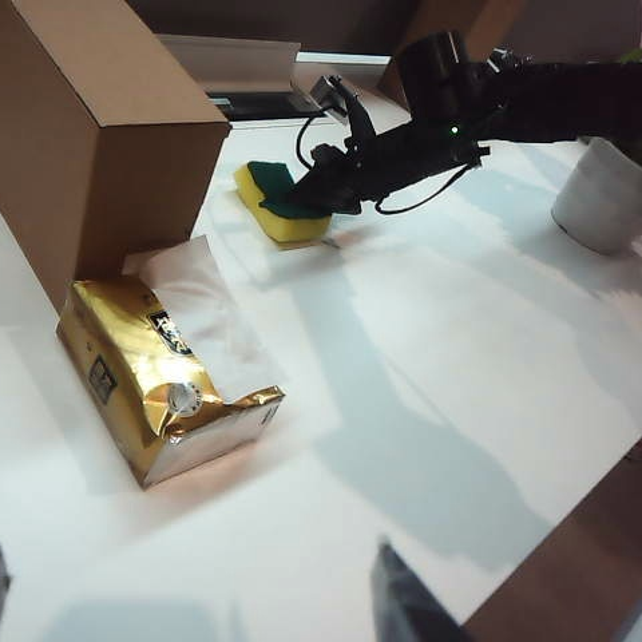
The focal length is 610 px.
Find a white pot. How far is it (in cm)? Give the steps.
Pixel: (611, 195)
Endpoints: (579, 242), (638, 164)
Size in the image = sqrt((638 - 579)**2 + (242 - 164)**2) = 98 px
Physical size ~ 13.4 cm
Distance from the camera = focal length * physical size / size in the image = 610 * 13.4 / 98 = 83.4 cm
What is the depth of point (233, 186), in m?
0.664
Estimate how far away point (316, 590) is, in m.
0.385
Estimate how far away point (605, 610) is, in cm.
143.4
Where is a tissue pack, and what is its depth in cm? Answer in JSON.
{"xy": [161, 388], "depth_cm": 37.1}
